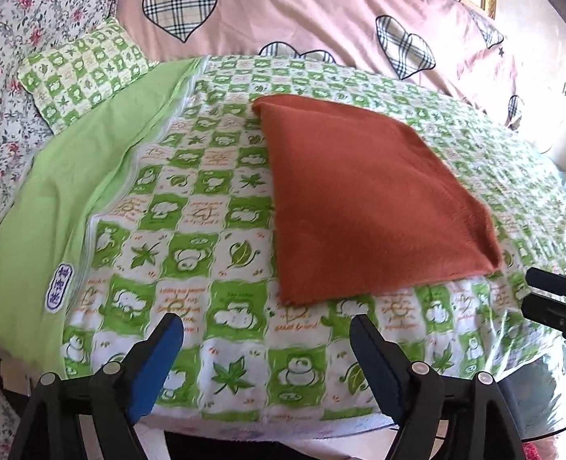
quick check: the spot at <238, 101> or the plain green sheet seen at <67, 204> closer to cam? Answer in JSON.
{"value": "plain green sheet seen at <67, 204>"}
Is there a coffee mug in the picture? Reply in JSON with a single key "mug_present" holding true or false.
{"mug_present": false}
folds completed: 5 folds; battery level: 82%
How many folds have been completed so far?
5 folds have been completed.
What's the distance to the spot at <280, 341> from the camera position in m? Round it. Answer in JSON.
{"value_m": 0.15}
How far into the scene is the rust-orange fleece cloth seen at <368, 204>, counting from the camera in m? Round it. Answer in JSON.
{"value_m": 0.20}
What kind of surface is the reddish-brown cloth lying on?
It is lying on a green and white patterned fabric that looks like a bed covering.
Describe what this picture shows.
A reddish-brown cloth lies spread over patterned green and white fabric, with plain green and pink fabrics around it and black gripper parts at the bottom edge.
